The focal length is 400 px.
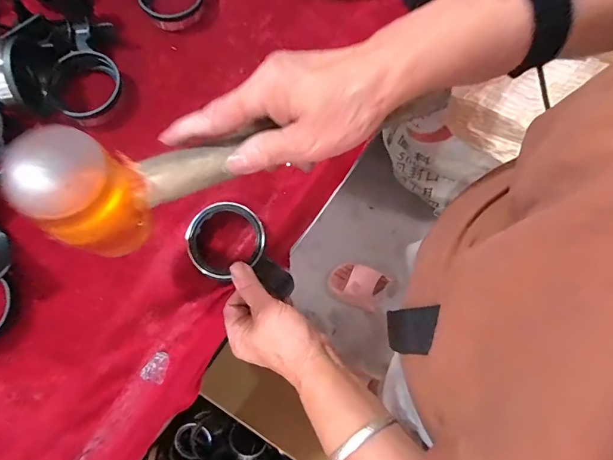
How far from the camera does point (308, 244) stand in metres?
1.170

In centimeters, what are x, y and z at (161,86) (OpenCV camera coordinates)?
(-15.6, -15.3, 42.0)

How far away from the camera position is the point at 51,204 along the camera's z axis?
0.194 meters

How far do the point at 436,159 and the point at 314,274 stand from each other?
0.481 m

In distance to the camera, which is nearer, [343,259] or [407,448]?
[407,448]

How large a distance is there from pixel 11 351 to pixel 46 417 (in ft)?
0.219

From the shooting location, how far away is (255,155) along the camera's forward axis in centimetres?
24.3

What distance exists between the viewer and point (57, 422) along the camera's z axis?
33.8 centimetres

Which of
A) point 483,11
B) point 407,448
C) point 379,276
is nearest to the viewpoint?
point 483,11

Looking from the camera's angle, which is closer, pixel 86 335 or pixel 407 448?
pixel 407 448

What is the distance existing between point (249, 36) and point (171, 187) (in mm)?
275

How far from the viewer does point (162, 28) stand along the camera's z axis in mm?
431

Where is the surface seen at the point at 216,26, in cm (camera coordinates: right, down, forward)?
(-10.0, -22.5, 43.9)

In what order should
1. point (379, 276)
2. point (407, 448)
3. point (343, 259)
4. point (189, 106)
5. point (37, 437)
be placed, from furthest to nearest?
point (343, 259) > point (379, 276) > point (189, 106) > point (37, 437) > point (407, 448)

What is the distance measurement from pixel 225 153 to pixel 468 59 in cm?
14.6

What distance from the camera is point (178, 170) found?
9.64 inches

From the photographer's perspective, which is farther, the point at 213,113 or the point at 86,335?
the point at 86,335

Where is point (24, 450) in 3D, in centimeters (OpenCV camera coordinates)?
(-24.5, 19.1, 33.0)

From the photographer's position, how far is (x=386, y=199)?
47.23 inches

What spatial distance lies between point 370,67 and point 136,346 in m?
0.301

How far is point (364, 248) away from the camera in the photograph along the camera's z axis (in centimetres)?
116.8

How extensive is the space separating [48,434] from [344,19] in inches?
20.26

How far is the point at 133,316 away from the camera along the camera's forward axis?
0.358 m
